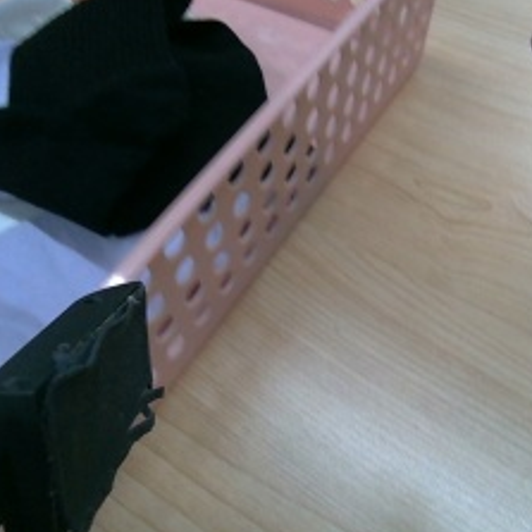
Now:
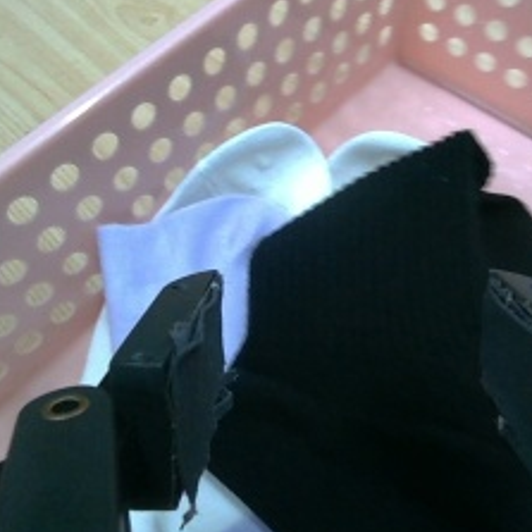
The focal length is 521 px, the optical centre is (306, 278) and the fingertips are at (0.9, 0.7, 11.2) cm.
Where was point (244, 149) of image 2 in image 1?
[18, 5]
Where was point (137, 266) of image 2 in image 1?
out of view
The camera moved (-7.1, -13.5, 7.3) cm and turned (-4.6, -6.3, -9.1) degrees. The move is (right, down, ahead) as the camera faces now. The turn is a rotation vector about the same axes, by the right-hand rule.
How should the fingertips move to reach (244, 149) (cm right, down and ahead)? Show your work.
Match in image 1: (18, 5)
Lens distortion: small
Without the rotation = (18, 5) rotated by (4.6, 6.3, 9.1) degrees = (126, -74)
Shift in y = -74 − 149 = -223 px
Pixels from centre = -74 − 278 = -352 px
Depth = (focal length × move down − pixels from centre × move ahead) ÷ shift = (521 × (-13.5) − (-352) × 7.3) ÷ (-223) = (-7033.5 − (-2569.6)) ÷ (-223) = -4463.9 ÷ (-223) = 20.0 cm
Right of the camera = (x − centre x) × depth ÷ focal length = (244 − 306) × 20.0 ÷ 521 = -2.4 cm
Down from the camera = (y − centre y) × depth ÷ focal length = (149 − 278) × 20.0 ÷ 521 = -5.0 cm
From the fingertips = (right, down, depth) − fingertips = (-2.4, -5.0, 20.0) − (0.9, 0.7, 11.2) = (-3.3, -5.7, 8.8) cm
Between the fingers? no
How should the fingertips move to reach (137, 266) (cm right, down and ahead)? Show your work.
Match in image 1: out of view, so can't triangulate
Depth by eye ≈ 17.4 cm
Right of the camera = (x − centre x) × depth ÷ focal length = (137 − 306) × 17.4 ÷ 521 = -5.6 cm
Down from the camera = (y − centre y) × depth ÷ focal length = (266 − 278) × 17.4 ÷ 521 = -0.4 cm
From the fingertips = (right, down, depth) − fingertips = (-5.6, -0.4, 17.4) − (0.9, 0.7, 11.2) = (-6.5, -1.1, 6.2) cm
Between the fingers? no
